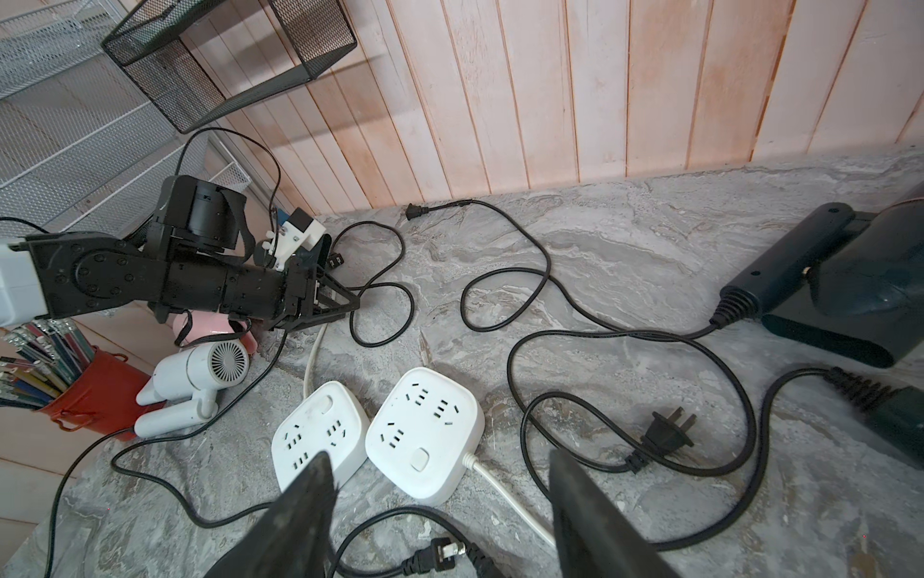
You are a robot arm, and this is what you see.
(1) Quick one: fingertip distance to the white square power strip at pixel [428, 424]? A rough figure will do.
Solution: 221 mm
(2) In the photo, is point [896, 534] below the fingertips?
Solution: yes
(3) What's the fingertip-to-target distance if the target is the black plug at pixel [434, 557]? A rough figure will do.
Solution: 209 mm
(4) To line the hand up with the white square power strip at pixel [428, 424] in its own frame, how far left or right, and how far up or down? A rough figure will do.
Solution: left: 16 mm; down: 157 mm
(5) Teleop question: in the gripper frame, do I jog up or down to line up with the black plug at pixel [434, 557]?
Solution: down
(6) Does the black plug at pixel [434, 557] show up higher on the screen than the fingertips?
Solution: no
